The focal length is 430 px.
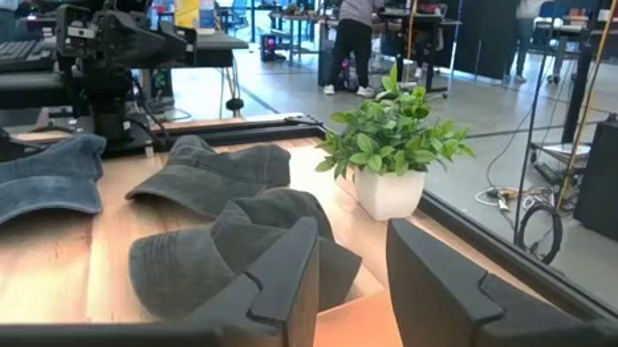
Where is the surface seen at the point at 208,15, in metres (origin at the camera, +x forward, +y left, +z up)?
(1.148, 0.269, 0.427)

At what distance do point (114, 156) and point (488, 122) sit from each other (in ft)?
11.48

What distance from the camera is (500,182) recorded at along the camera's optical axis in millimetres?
2696

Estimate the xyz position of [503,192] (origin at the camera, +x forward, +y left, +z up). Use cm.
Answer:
(251.5, -115.0, -11.3)

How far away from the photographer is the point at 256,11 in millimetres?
4993

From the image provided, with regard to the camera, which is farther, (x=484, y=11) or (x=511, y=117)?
(x=484, y=11)

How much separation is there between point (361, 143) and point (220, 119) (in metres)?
0.45

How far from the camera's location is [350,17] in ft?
12.98

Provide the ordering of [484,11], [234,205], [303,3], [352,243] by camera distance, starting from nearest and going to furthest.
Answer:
[234,205]
[352,243]
[484,11]
[303,3]

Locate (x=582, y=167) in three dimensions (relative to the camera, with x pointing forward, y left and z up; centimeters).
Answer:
(249.9, -162.4, 3.6)

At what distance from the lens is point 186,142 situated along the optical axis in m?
0.63

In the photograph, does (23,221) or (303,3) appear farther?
(303,3)

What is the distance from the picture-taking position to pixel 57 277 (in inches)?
16.16

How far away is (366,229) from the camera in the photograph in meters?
0.51

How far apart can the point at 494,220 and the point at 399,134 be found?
2000 millimetres

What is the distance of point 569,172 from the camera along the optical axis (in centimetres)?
232.0

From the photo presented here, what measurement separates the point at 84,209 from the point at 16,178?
0.301 ft

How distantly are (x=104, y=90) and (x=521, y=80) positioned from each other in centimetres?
478.2

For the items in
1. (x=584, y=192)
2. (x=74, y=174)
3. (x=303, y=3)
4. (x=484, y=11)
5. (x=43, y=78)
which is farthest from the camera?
(x=303, y=3)

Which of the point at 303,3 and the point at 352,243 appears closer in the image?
the point at 352,243

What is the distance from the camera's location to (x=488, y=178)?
8.972 feet

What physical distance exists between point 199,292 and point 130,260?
72mm

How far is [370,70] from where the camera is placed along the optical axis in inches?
170.91
